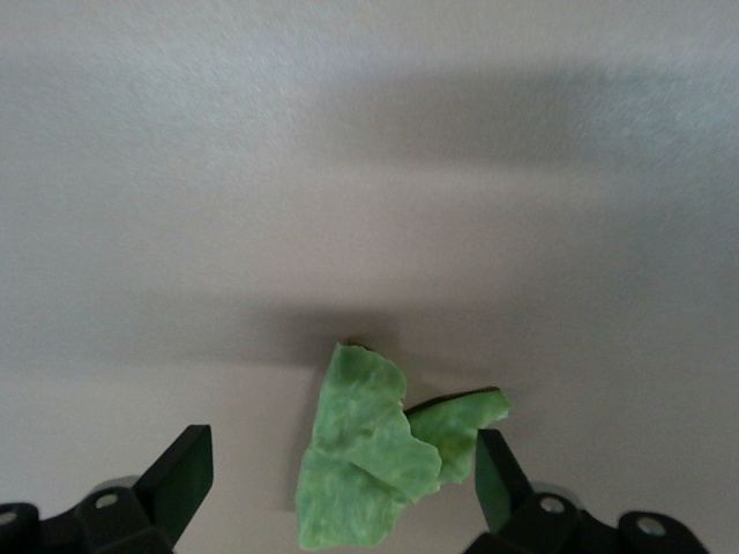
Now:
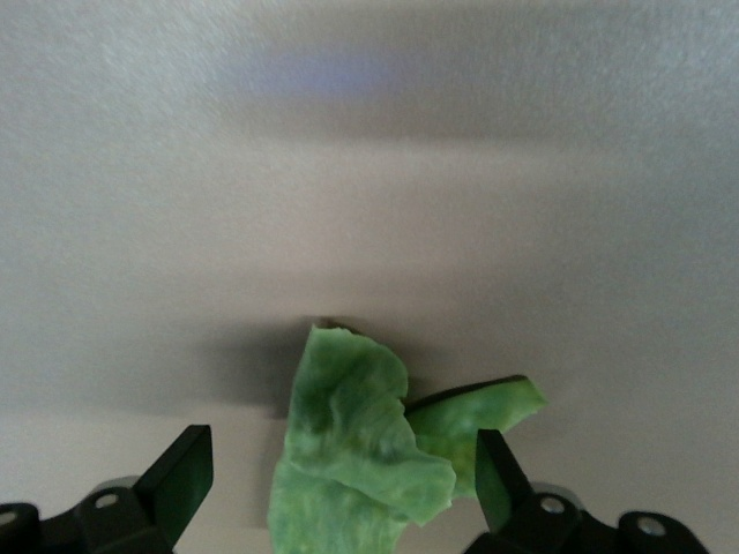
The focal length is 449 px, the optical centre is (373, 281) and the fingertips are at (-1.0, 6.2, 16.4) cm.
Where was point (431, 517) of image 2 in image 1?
[422, 494]
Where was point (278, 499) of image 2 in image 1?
[305, 479]
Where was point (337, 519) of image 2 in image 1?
[350, 497]
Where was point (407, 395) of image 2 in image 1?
[405, 396]
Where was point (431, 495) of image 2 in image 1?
[422, 476]
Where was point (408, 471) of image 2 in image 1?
[406, 456]
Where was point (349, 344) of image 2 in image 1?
[363, 358]
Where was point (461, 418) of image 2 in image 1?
[448, 418]
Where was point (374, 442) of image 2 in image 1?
[380, 432]
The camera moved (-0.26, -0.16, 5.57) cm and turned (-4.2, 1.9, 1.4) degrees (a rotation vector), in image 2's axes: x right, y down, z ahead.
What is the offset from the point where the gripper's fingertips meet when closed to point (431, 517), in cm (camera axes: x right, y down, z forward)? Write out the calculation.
In image 1: (422, 494)
Lens distortion: small
Without the rotation = (422, 494) rotated by (4.2, -1.9, -1.4) degrees = (410, 453)
Shift in y = 453 - 517 = -64 px
Pixels from centre = 453 - 281 = 172 px
Depth = (focal length × move down - pixels from centre × move ahead) / shift = (449 × (-0.16) - 172 × 5.57) / (-64) = (-71.84 - 958.04) / (-64) = -1029.88 / (-64) = 16.1 cm
Right of the camera = (x - centre x) × depth / focal length = (431 - 373) × 16.1 / 449 = 2.1 cm
Down from the camera = (y - centre y) × depth / focal length = (517 - 281) × 16.1 / 449 = 8.5 cm
Offset = (right, down, depth) - fingertips = (2.1, 8.5, 16.1) - (-1.0, 6.2, 16.4) = (3.1, 2.3, -0.3) cm
Would closing now pinch that exact spot? no
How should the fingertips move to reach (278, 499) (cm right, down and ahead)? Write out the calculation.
In image 1: (305, 479)
Lens distortion: small
Without the rotation = (305, 479) rotated by (4.2, -1.9, -1.4) degrees = (296, 444)
Shift in y = 444 - 499 = -55 px
Pixels from centre = 444 - 281 = 163 px
Depth = (focal length × move down - pixels from centre × move ahead) / shift = (449 × (-0.16) - 163 × 5.57) / (-55) = (-71.84 - 907.91) / (-55) = -979.75 / (-55) = 17.8 cm
Right of the camera = (x - centre x) × depth / focal length = (278 - 373) × 17.8 / 449 = -3.8 cm
Down from the camera = (y - centre y) × depth / focal length = (499 - 281) × 17.8 / 449 = 8.6 cm
Offset = (right, down, depth) - fingertips = (-3.8, 8.6, 17.8) - (-1.0, 6.2, 16.4) = (-2.8, 2.4, 1.4) cm
Would closing now pinch that exact spot? no
